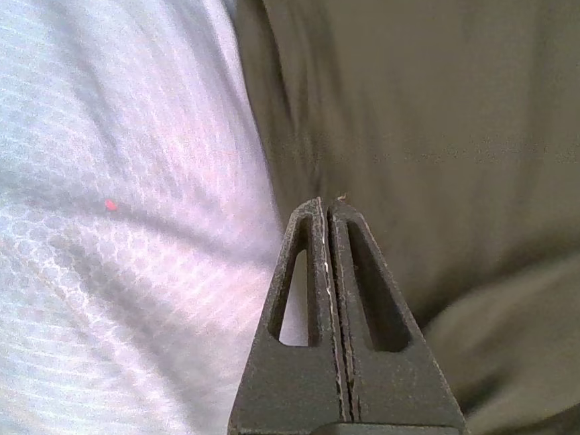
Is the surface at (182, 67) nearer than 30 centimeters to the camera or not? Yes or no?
yes
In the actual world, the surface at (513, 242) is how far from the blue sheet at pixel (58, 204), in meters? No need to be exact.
0.22
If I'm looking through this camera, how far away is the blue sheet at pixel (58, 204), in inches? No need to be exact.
7
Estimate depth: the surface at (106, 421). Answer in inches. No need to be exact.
8
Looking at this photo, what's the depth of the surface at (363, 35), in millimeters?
213
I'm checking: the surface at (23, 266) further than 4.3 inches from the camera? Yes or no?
yes
